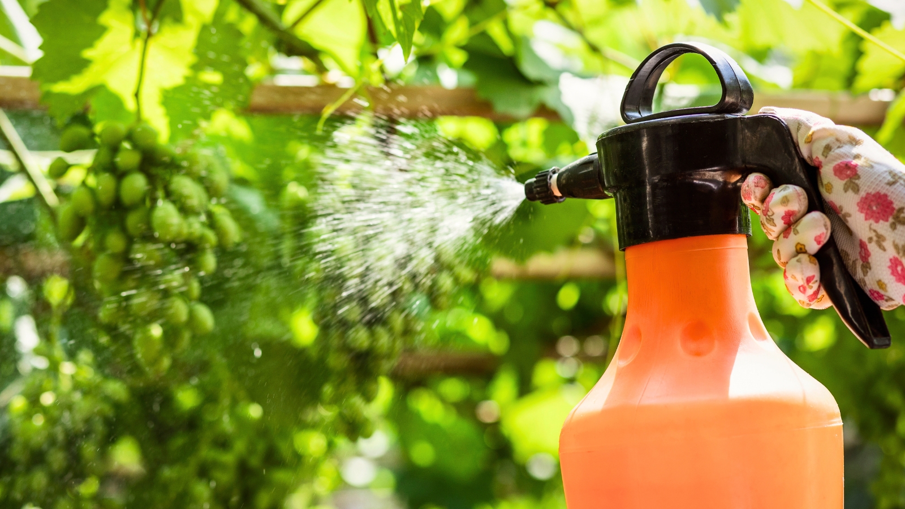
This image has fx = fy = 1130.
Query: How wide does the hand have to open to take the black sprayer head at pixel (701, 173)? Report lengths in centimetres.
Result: I'd say 8.1 cm.
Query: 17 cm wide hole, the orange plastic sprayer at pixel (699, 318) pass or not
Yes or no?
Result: Yes
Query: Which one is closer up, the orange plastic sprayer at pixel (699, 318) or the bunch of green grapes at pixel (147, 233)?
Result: The orange plastic sprayer is nearer.
